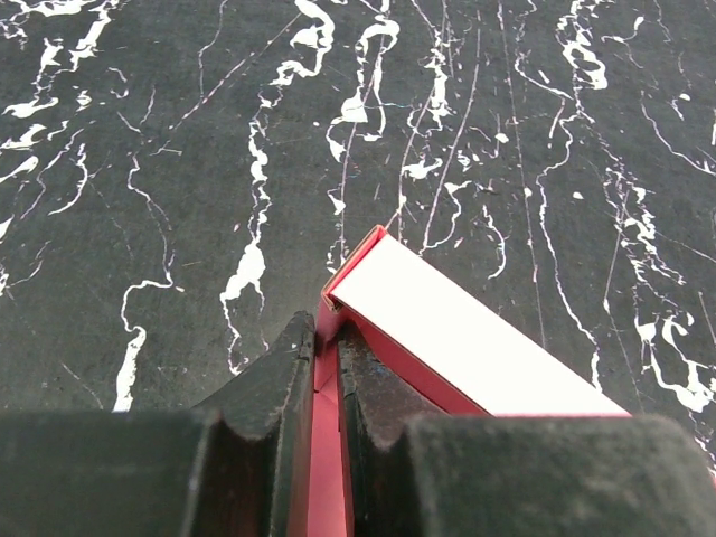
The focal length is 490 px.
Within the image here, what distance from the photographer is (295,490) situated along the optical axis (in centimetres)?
6.3

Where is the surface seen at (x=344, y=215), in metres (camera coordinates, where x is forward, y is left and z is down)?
(0.219, 0.007, -0.024)

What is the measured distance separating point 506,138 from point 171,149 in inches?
6.72

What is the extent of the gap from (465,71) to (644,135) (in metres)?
0.107

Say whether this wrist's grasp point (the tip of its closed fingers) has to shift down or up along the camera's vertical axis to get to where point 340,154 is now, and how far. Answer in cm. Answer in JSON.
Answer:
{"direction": "up", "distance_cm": 7.4}

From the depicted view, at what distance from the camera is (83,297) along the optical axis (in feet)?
0.592

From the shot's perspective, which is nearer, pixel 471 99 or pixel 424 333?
pixel 424 333

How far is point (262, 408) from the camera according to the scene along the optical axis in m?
0.079

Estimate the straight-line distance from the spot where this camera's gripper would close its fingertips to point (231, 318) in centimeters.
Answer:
5.4

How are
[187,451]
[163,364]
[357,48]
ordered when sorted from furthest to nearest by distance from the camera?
[357,48], [163,364], [187,451]

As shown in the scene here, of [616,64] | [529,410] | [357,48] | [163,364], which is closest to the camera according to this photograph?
[529,410]

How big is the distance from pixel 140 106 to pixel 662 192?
10.65 inches

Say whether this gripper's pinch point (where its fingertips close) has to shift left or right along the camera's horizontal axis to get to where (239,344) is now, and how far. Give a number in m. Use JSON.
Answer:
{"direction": "left", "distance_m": 0.035}

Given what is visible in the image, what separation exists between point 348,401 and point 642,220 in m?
0.222

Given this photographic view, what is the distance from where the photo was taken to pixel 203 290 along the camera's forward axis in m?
0.190

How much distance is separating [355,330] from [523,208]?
0.490 ft

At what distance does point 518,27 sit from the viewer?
31.4 centimetres

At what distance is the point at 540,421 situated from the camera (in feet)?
0.112

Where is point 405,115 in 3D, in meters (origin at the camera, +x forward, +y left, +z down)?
(0.258, -0.025, -0.081)

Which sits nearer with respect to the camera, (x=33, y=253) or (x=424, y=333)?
(x=424, y=333)

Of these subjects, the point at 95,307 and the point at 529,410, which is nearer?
the point at 529,410

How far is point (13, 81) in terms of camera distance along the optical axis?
0.227 meters

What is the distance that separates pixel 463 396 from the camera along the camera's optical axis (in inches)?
4.03

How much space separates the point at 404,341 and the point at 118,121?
0.633ft

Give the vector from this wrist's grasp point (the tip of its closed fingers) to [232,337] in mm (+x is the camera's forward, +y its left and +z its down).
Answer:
(34, 38, 7)

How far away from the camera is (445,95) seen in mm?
271

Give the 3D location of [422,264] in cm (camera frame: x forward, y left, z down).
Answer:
(11.7, -1.5, -0.1)
